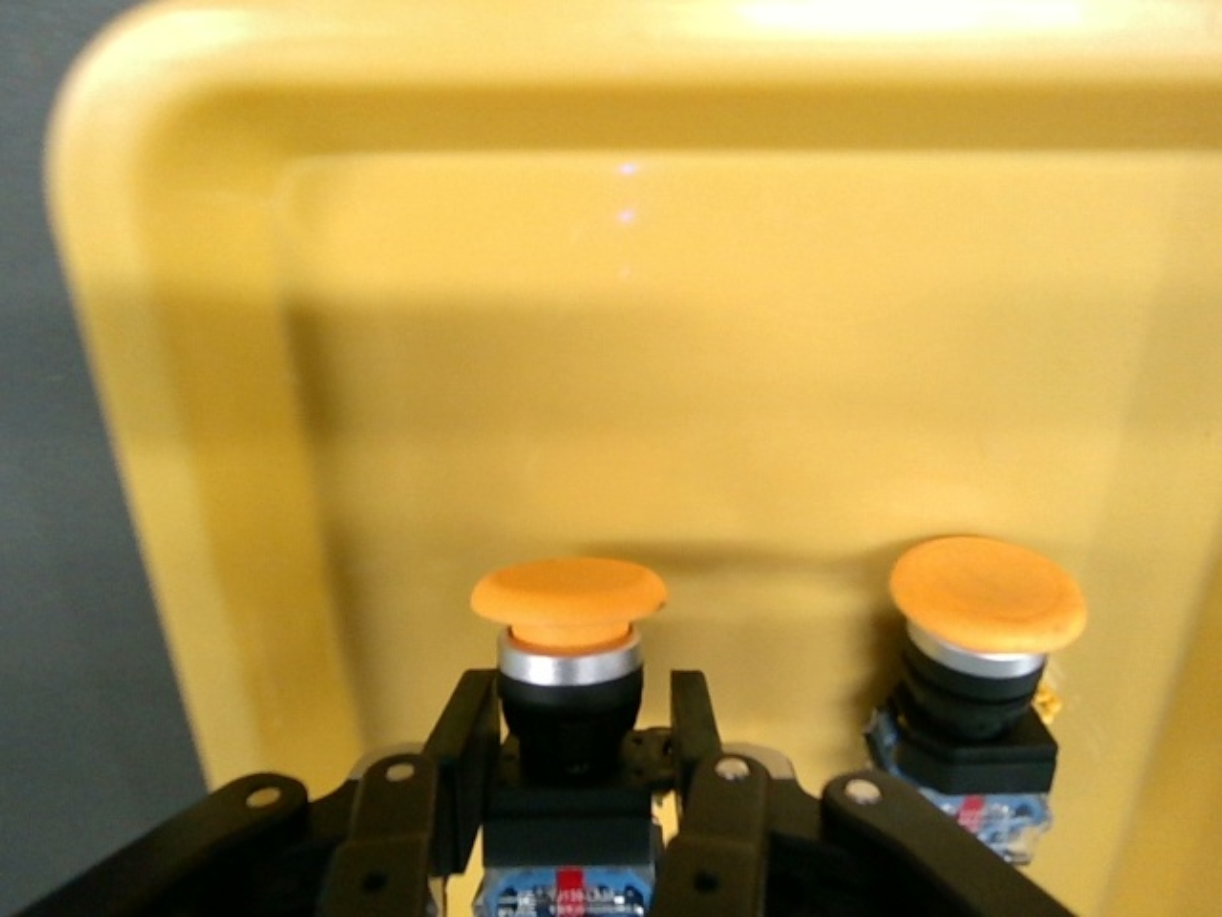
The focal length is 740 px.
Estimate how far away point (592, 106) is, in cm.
13.1
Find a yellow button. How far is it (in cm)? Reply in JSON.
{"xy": [575, 606], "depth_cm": 13.6}
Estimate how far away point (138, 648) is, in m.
0.20
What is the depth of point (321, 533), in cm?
17.8
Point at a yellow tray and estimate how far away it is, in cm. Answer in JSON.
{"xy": [745, 297], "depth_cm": 15.8}
